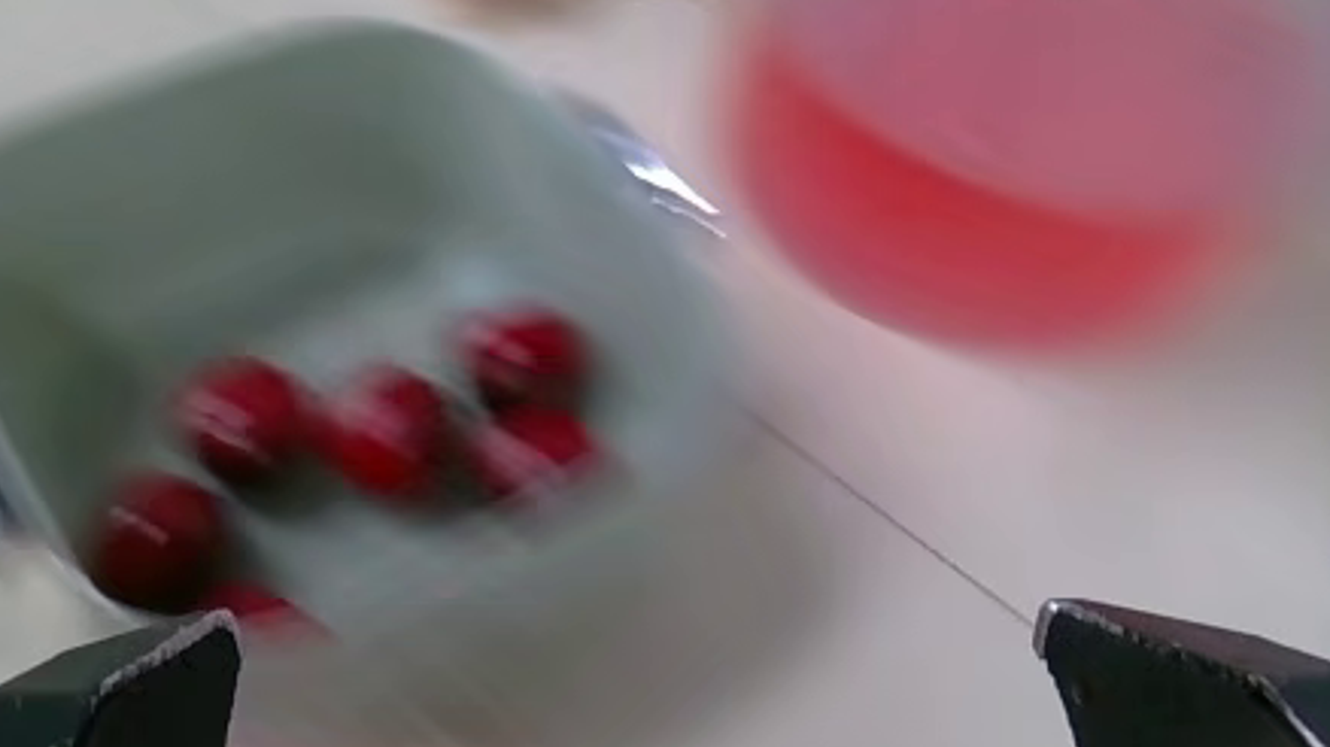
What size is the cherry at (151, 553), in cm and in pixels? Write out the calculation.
Real size ≈ 2.9 cm
Edge pixels: (130, 602), (185, 480)
Size in the image = sqrt((185 - 130)^2 + (602 - 480)^2) = 134 px
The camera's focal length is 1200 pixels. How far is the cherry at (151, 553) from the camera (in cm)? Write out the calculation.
Distance from the camera = focal length * real size / size in the image = 1200 * 2.9 / 134 = 26.0 cm
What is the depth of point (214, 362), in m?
0.297
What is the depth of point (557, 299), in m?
0.311
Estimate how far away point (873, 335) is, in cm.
32.9
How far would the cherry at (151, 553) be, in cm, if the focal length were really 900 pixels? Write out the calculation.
Distance from the camera = focal length * real size / size in the image = 900 * 2.9 / 134 = 19.5 cm
